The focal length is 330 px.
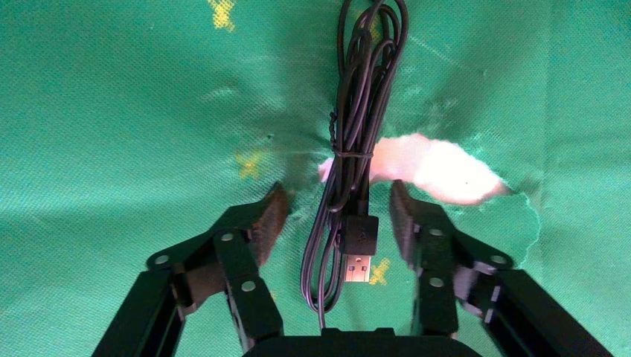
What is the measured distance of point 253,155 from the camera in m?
0.160

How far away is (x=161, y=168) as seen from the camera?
15.6cm

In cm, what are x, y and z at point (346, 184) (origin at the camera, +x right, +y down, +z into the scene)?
(1.3, 0.1, 15.0)

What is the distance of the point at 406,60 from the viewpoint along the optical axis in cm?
15.8

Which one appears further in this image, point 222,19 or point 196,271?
point 222,19

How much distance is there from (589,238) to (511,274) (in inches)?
5.44

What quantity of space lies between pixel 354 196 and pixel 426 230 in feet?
0.138

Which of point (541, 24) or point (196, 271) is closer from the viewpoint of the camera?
point (196, 271)

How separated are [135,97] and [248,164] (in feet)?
0.196

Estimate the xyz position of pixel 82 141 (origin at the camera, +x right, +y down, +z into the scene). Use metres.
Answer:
(-0.109, -0.019, 0.149)

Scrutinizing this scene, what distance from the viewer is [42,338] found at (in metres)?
0.165

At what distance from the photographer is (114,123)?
149 millimetres

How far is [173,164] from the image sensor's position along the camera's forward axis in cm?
15.6

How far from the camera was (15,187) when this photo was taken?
0.150 meters

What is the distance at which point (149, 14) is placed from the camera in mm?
142

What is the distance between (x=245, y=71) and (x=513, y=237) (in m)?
0.171
